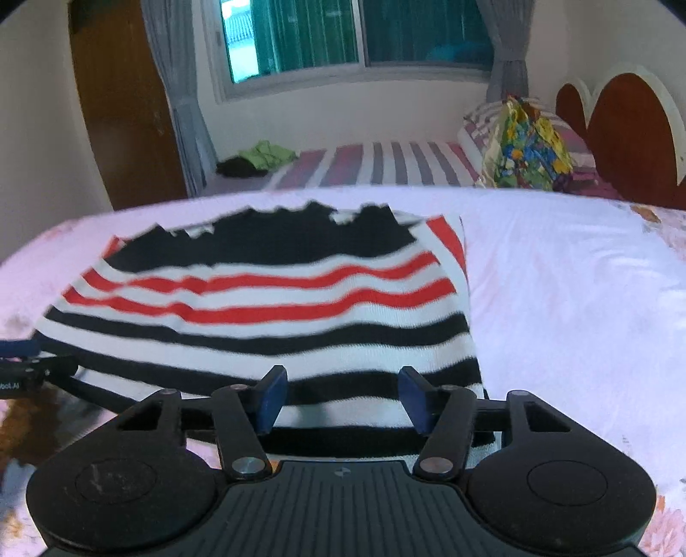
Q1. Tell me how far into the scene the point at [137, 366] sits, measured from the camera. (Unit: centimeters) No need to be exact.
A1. 21 cm

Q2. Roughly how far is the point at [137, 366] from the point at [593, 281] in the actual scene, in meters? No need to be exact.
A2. 0.41 m

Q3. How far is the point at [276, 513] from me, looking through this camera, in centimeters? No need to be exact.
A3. 4 cm

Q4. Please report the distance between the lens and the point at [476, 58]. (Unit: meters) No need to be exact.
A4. 1.32 m

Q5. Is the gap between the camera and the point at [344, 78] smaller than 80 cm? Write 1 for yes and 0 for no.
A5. 0

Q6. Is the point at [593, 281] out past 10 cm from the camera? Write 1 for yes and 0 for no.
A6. 1

